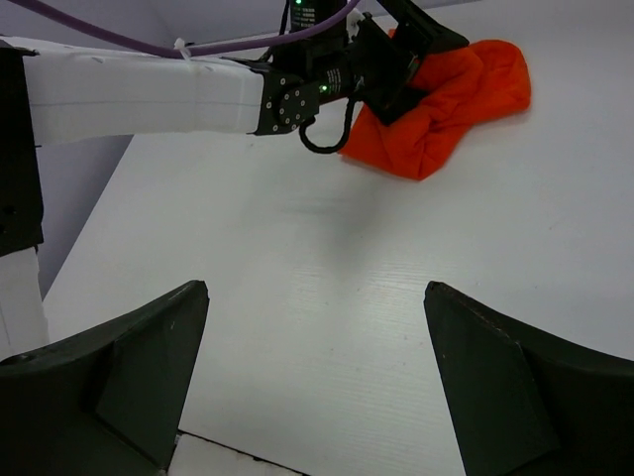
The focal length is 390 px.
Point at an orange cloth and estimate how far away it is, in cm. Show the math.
Pixel: (478, 83)
Endpoints: (363, 161), (520, 52)
Span in pixels = √((520 − 363)² + (161 − 52)²) = 191 px
Physical span ≈ 24.6 cm
Distance from the camera = focal length × physical span / span in pixels = 390 × 24.6 / 191 = 50.2 cm
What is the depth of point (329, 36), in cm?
37.9
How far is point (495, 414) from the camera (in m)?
0.088
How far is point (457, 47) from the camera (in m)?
0.449
